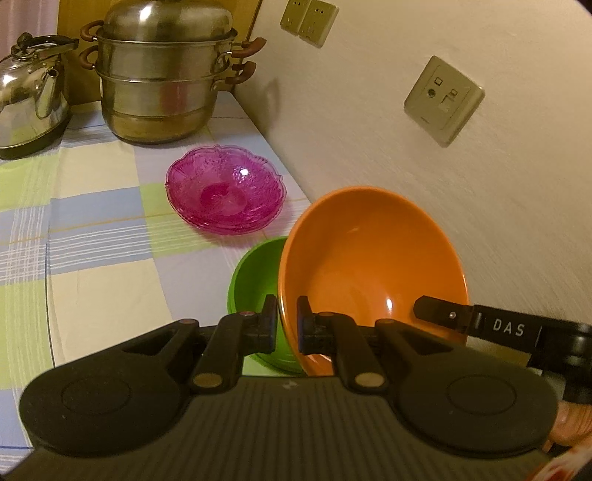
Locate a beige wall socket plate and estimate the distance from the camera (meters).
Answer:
(444, 100), 0.275 meters

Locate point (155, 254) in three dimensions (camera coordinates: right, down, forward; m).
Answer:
(-0.191, 0.025, 0.358)

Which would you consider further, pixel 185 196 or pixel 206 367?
pixel 185 196

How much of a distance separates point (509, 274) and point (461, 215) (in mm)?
98

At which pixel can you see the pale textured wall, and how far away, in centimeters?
[426, 155], 32.4 centimeters

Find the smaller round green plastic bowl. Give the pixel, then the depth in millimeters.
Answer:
[255,292], 328 millimeters

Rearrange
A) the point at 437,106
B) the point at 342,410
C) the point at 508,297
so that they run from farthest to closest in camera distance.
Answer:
the point at 437,106 > the point at 508,297 > the point at 342,410

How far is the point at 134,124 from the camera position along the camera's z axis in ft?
1.408

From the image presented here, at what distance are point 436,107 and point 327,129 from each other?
0.217 meters

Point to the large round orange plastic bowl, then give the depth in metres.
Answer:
(370, 270), 0.221 metres

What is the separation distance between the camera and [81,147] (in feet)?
1.385

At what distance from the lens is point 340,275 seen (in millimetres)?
219

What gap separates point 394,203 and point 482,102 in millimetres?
205

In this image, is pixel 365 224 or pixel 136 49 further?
pixel 136 49

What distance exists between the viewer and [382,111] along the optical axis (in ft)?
1.199

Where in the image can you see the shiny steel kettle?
[30, 96]

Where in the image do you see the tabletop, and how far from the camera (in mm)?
[93,237], 334 mm

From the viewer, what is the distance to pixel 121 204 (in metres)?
0.386

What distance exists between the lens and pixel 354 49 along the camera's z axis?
373 mm

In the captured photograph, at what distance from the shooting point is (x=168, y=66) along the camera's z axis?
369 mm

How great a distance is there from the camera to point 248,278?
1.018ft

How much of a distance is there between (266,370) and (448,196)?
0.315m

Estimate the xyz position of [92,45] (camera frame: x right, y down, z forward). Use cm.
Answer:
(-43.6, -42.2, 37.5)
